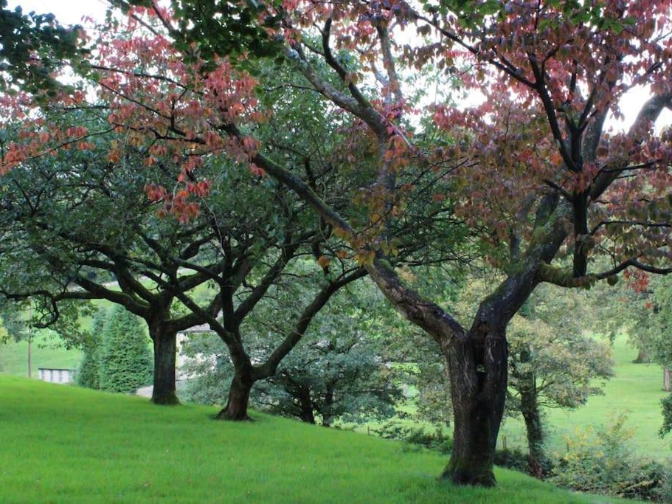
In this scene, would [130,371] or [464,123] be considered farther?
[130,371]

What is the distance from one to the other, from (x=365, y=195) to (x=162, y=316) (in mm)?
11267

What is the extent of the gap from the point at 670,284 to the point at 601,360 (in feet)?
12.0

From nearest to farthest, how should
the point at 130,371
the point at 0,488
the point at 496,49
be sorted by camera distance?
the point at 496,49 < the point at 0,488 < the point at 130,371

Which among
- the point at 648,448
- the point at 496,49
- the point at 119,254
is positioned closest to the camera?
the point at 496,49

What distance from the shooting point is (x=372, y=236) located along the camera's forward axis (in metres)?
7.40

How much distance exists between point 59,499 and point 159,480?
5.16ft

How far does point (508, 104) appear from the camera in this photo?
864 centimetres

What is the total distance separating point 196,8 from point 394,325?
41.3 ft

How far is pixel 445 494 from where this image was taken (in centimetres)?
780

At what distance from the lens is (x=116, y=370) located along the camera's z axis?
103 ft

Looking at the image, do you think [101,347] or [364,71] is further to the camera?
[101,347]

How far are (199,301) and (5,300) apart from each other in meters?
10.3

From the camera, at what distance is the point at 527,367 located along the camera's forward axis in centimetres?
1766

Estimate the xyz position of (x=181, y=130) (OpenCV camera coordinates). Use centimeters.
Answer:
(-197, -154, 839)

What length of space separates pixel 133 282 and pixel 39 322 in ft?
9.99

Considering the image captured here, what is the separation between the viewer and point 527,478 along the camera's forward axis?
11.1 meters

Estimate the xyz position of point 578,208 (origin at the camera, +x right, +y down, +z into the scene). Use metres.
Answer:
(2.50, -0.45, 6.79)

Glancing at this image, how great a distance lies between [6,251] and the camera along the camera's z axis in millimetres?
12672

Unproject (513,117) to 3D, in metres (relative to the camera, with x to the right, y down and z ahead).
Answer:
(2.12, -1.60, 7.87)

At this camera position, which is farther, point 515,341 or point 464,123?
point 515,341

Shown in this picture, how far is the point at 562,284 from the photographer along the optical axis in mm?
7831

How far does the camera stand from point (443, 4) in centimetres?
581
